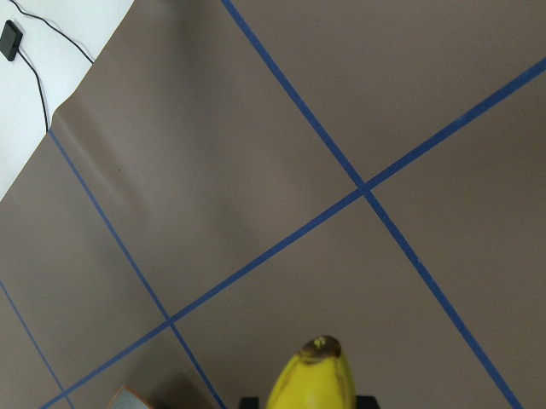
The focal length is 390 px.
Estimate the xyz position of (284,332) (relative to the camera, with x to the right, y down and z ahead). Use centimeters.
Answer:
(1.6, 18.2, 55.3)

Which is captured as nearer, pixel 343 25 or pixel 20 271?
pixel 343 25

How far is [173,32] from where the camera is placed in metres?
0.537

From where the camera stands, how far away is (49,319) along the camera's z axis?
2.678 ft

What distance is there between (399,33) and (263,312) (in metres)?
0.395

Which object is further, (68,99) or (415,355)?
(68,99)

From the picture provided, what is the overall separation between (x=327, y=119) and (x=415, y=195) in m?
0.134

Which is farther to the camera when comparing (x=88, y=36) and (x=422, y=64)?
(x=88, y=36)

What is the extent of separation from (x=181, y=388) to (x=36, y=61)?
726 mm

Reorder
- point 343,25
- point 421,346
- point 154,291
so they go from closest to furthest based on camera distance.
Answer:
point 343,25
point 421,346
point 154,291

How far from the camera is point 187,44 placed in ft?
1.741

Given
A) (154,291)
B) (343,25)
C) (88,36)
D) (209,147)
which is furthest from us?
(88,36)

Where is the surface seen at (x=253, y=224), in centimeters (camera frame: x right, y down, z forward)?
(-2.7, 2.9, 54.0)

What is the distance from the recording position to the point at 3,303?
888 mm

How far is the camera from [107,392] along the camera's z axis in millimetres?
773

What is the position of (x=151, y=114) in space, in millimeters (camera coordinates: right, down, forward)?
(-180, -132, 584)

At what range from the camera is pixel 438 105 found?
408 mm

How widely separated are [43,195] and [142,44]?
36.8cm

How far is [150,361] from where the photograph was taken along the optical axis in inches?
27.38

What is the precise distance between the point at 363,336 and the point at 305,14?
396mm

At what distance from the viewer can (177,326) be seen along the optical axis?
25.48 inches

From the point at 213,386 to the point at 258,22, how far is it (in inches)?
21.50

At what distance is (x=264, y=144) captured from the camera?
50.9 cm
